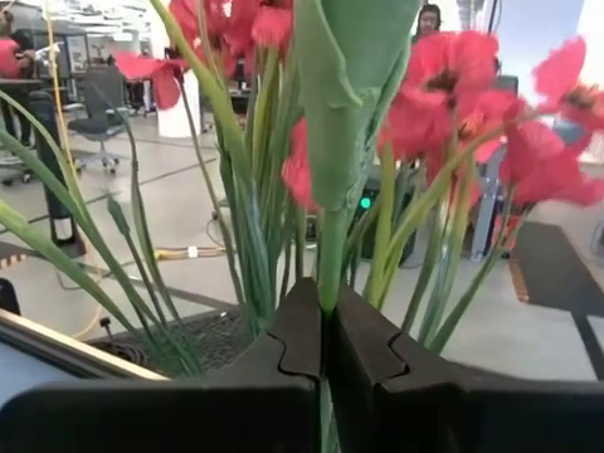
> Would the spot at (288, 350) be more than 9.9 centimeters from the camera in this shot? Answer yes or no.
no
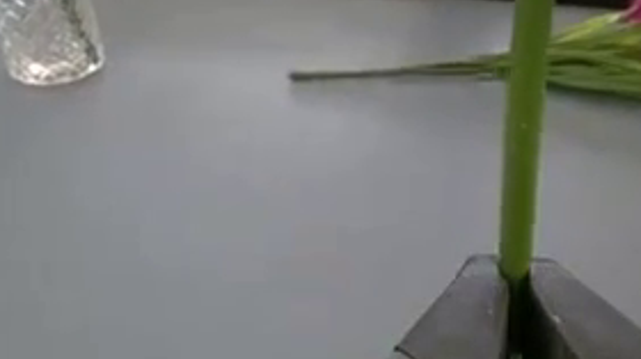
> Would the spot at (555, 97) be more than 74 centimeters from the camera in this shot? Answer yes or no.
no
